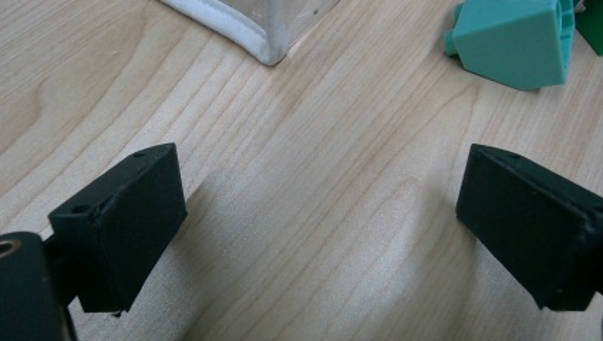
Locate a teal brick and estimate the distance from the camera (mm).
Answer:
(512, 43), 103 mm

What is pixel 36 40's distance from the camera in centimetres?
12.3

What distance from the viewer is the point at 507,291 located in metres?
0.090

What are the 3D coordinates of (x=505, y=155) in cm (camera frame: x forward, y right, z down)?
(7.2, 4.8, -0.4)

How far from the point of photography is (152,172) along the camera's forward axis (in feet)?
0.244

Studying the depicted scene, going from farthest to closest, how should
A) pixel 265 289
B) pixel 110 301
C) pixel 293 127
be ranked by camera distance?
pixel 293 127 → pixel 265 289 → pixel 110 301

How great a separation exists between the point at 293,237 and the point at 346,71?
0.066m

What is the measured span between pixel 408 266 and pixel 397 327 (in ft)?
0.057

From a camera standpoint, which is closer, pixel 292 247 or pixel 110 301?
pixel 110 301

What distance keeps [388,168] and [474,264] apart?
0.039 meters

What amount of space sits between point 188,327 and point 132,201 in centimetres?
4.2

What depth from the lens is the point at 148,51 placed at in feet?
0.400

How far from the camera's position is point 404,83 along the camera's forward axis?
11.7cm

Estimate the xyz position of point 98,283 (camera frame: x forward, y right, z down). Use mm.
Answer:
(60, -40, 22)

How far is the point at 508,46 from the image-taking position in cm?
10.4

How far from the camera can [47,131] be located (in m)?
0.108

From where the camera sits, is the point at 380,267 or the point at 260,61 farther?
the point at 260,61

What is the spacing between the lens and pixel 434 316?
8.8 cm
